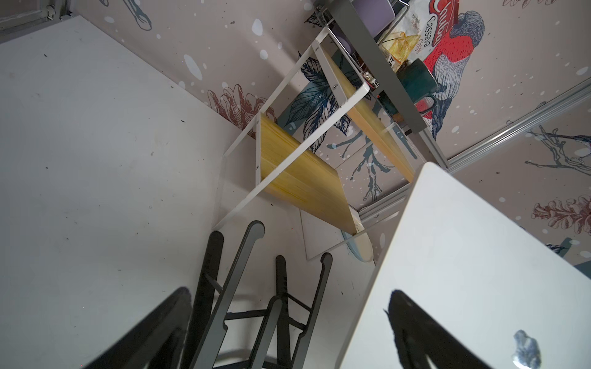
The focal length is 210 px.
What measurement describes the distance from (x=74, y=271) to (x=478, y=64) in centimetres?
100.5

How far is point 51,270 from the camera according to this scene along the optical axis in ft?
0.784

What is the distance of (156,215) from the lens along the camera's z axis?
352mm

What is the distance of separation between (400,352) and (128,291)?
333 millimetres

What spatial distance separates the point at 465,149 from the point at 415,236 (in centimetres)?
91.5

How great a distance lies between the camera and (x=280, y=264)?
1.582 ft

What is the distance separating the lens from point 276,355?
0.373 m

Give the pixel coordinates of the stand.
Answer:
(282, 303)

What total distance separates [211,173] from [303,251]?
314mm

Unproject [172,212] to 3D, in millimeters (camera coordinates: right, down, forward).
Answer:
(-216, 54, 374)

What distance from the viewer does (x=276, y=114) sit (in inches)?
27.87

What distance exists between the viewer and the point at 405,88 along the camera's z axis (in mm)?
485

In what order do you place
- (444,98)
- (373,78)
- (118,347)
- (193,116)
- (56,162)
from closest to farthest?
1. (118,347)
2. (56,162)
3. (373,78)
4. (193,116)
5. (444,98)

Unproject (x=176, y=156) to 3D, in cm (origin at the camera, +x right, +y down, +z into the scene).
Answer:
(-24.6, -4.7, 44.3)

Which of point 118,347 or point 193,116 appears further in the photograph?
point 193,116

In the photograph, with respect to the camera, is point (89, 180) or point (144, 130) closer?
point (89, 180)

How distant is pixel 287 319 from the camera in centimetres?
34.9

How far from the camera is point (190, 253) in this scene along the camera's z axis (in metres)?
0.360
